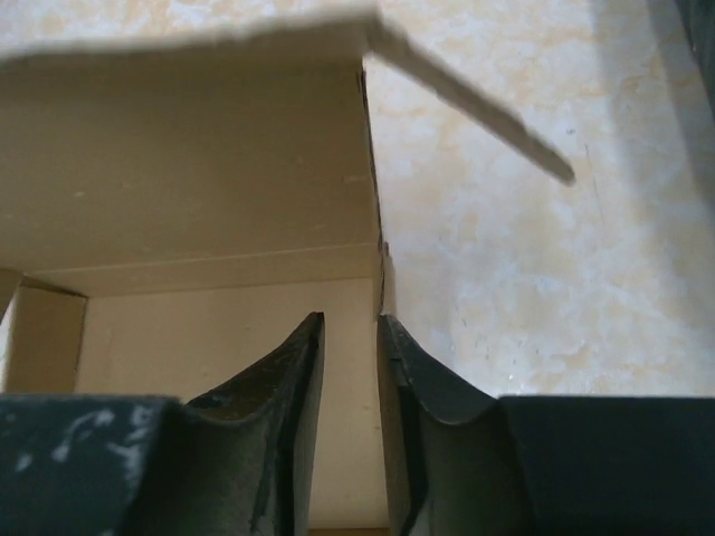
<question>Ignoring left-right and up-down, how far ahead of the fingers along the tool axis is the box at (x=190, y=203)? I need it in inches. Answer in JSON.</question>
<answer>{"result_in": 2.7}</answer>
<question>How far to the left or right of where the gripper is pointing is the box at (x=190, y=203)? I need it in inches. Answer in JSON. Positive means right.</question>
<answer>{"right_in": -2.8}</answer>
